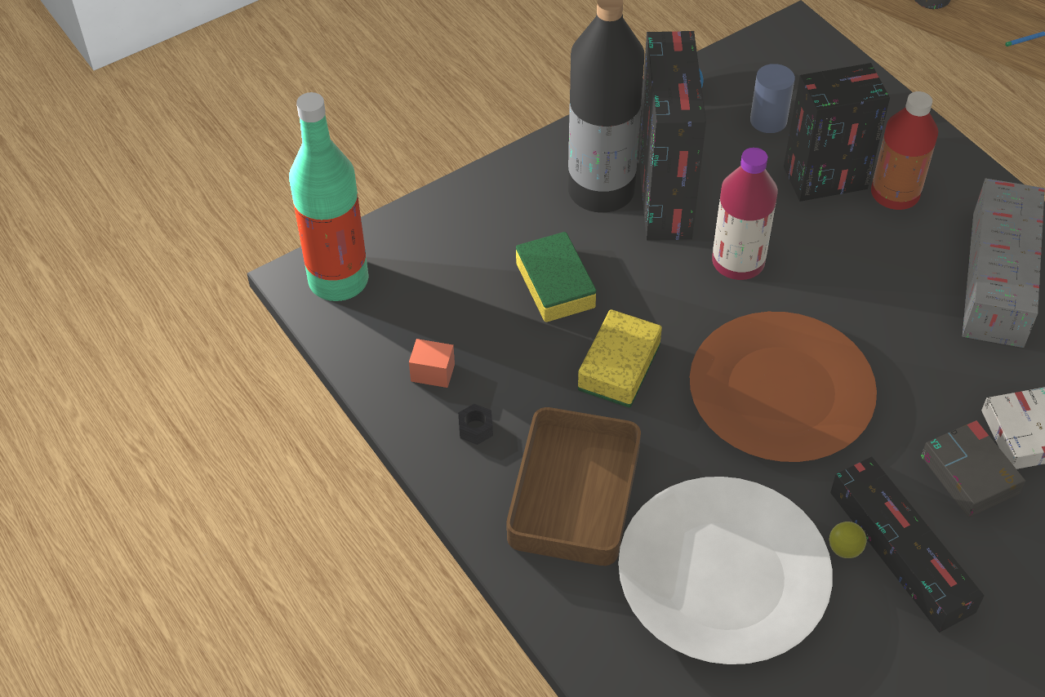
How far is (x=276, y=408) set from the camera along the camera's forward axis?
2.681 metres

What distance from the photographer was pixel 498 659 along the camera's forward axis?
2.391 m

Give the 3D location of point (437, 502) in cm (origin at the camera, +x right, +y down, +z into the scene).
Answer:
(-9.6, 17.3, 174.9)

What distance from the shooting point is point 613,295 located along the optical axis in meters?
1.929

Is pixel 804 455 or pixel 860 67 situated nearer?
pixel 804 455

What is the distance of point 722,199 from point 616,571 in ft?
1.558

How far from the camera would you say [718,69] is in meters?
2.174

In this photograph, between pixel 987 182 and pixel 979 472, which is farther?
pixel 987 182

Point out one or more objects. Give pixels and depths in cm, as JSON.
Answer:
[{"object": "plate", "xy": [783, 386], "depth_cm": 183.8}]

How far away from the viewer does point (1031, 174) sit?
300.2 cm

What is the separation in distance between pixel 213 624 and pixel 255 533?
17.1 cm

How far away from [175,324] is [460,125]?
70.8 cm

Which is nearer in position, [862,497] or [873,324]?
[862,497]

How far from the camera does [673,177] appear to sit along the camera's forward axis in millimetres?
1891

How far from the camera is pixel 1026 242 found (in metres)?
1.886

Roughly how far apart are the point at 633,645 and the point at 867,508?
29.9 centimetres

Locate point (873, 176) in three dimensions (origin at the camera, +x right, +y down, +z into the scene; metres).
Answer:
(0.456, -0.223, 2.016)

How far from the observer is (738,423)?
179.9cm
